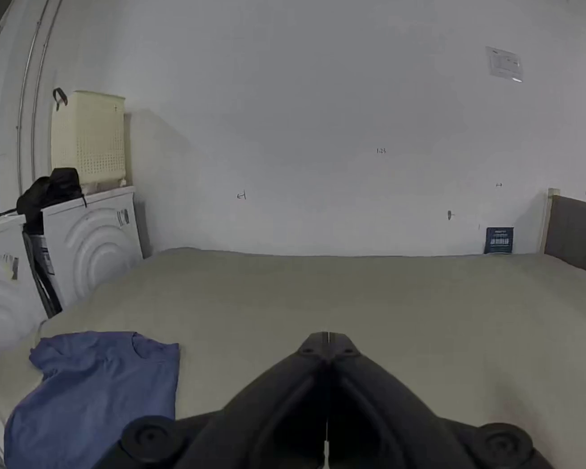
Work out how far the surface at x=330, y=11 is from the surface at x=188, y=111.
834 mm
What's the depth to the surface at x=410, y=431?
47 mm
Can you tell if the surface at x=177, y=295 is more than 420 mm away from the camera? True or false?
true
How far away does the surface at x=157, y=353 sit from the point where this was shot?
496 mm
I need to know: is the surface at x=188, y=111 over 840 mm from the camera? True or false?
true
How far away from the viewer does the surface at x=324, y=130 sit?
1034 mm
Can you tell how far the surface at x=330, y=11 is from the camera?
870 mm
